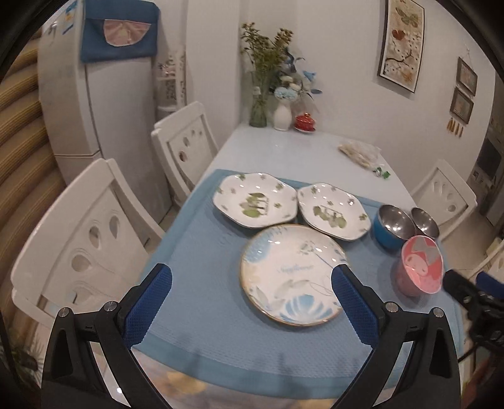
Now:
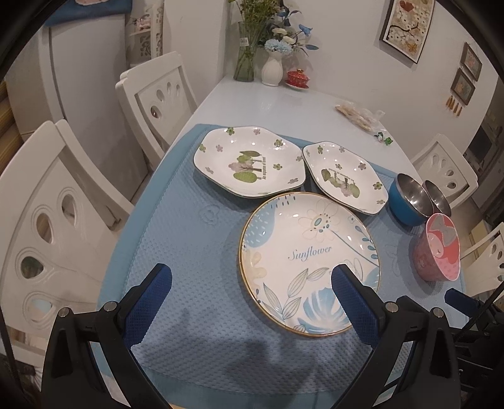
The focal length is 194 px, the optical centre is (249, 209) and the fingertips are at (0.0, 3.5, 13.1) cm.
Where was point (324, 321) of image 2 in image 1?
[301, 317]
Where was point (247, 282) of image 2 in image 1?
[245, 285]
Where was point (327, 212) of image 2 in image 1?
[312, 240]
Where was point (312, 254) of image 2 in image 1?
[296, 269]
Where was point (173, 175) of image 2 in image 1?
[197, 210]
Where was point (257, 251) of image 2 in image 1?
[254, 265]
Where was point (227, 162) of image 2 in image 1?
[238, 202]
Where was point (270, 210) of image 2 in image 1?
[266, 237]
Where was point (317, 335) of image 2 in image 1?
[293, 324]
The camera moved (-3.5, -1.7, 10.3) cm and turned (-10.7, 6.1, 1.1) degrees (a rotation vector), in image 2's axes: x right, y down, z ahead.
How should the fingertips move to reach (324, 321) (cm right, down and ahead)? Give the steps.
Same point in image 1: (301, 317)
Lens distortion: significant, but it mostly cancels in the depth
Without the rotation = (301, 317) rotated by (10.7, -6.1, -1.1) degrees = (278, 271)
Parallax in y = 271 - 321 = -50 px
Pixels from centre = 271 - 209 = 62 px
Depth = (focal length · move down - pixels from centre · move ahead) / parallax = (194 · (-1.7) - 62 · 10.3) / (-50) = (-329.8 - 638.6) / (-50) = -968.4 / (-50) = 19.4 cm
Right of the camera ≈ 9.1 cm
Down from the camera ≈ 13.6 cm
Offset = (right, down, depth) - fingertips = (9.1, 13.6, 19.4) - (0.0, 3.5, 13.1) = (9.1, 10.1, 6.3) cm
Between the fingers? no
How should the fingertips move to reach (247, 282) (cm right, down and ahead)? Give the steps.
Same point in image 1: (245, 285)
Lens distortion: small
Without the rotation = (245, 285) rotated by (10.7, -6.1, -1.1) degrees = (226, 246)
Parallax in y = 246 - 282 = -36 px
Pixels from centre = 246 - 209 = 37 px
Depth = (focal length · move down - pixels from centre · move ahead) / parallax = (194 · (-1.7) - 37 · 10.3) / (-36) = (-329.8 - 381.1) / (-36) = -710.9 / (-36) = 19.7 cm
Right of the camera ≈ -0.2 cm
Down from the camera ≈ 7.8 cm
Offset = (right, down, depth) - fingertips = (-0.2, 7.8, 19.7) - (0.0, 3.5, 13.1) = (-0.2, 4.3, 6.6) cm
Between the fingers? no
